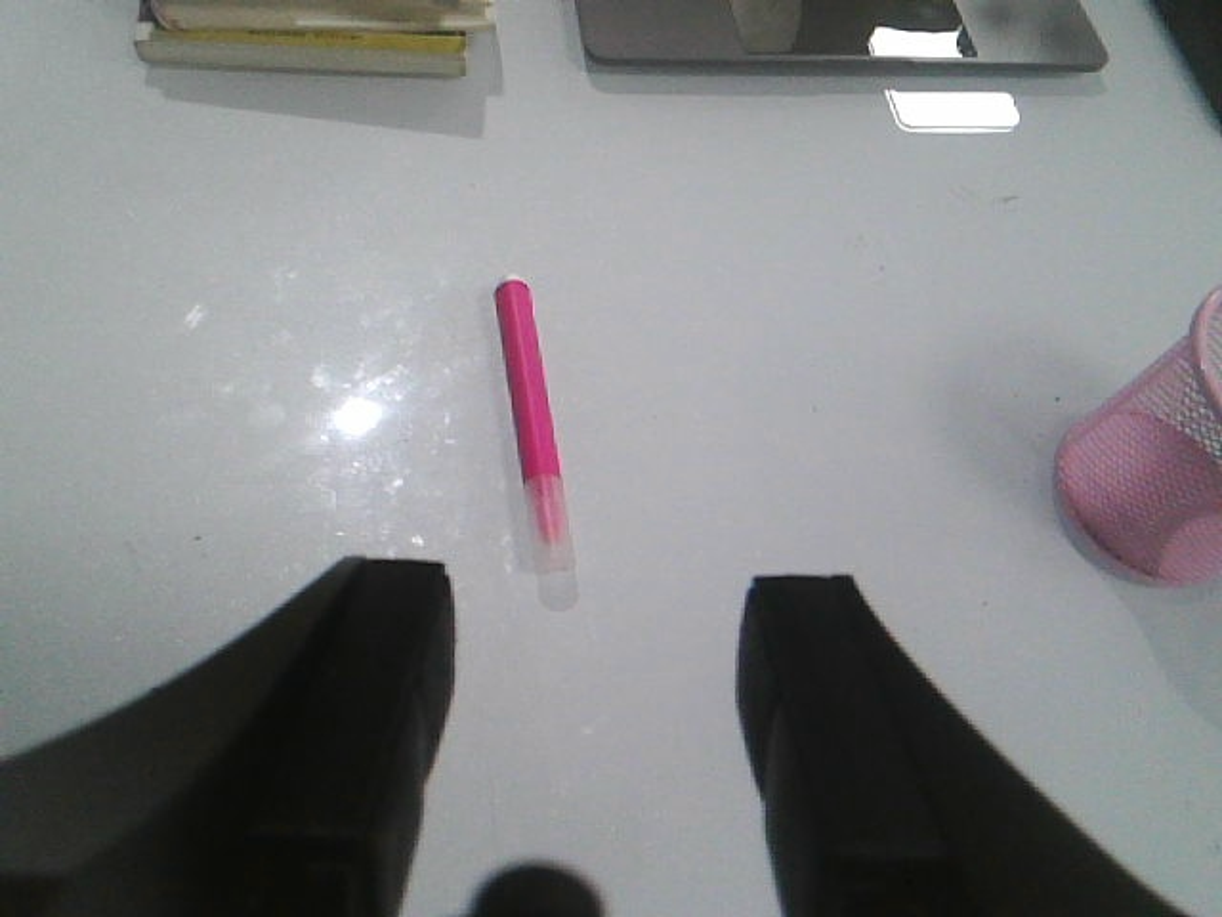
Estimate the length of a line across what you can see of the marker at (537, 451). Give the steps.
Physical size ≈ 12.8 cm
Edge pixels: (511, 277), (556, 571)
Size in the image = √((556 - 511)² + (571 - 277)²) = 297 px
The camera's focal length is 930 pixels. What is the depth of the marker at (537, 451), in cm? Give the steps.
Distance from the camera = focal length × physical size / size in the image = 930 × 12.8 / 297 = 40.1 cm
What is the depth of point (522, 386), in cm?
37.9
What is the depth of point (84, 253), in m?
0.395
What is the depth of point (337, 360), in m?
0.387
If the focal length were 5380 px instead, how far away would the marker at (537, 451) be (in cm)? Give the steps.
Distance from the camera = focal length × physical size / size in the image = 5380 × 12.8 / 297 = 231.9 cm
